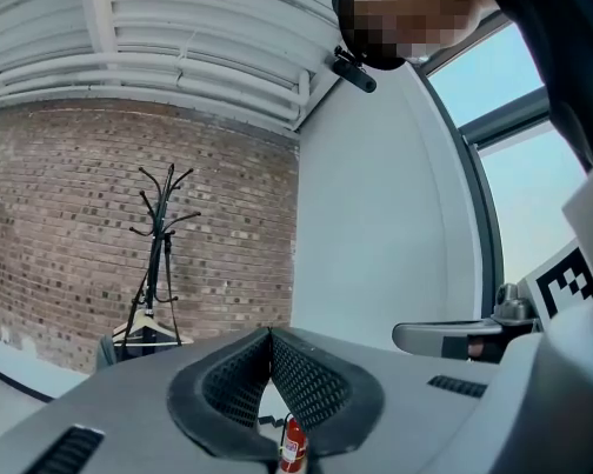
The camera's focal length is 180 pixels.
Tell me how far into the scene the point at 107,286 sits, measured from the camera. Spell it out.

Twenty-seven inches

Tell me how far into the scene the point at 410,119 sits, measured from the camera. Spell it out.

Thirty-one inches

Tell me how far into the scene the point at 299,175 sits, measured from the camera. Spell it out.

Sixty-two inches

Tell me how far into the scene the point at 301,146 sits, measured from the camera. Spell it out.

Sixty-five inches

Tell me how far into the scene the point at 338,87 sits, measured from the camera. Spell it out.

Fifty-one inches

Tell me how far into the scene the point at 121,266 sits, measured from the camera. Spell it out.

Thirty inches

Estimate the distance between the camera and the point at 132,177. Spell it out.

Thirty-four inches

What is the distance between the point at 132,177 and the point at 121,266, measured point to point? Spell it out.

Twenty-four inches

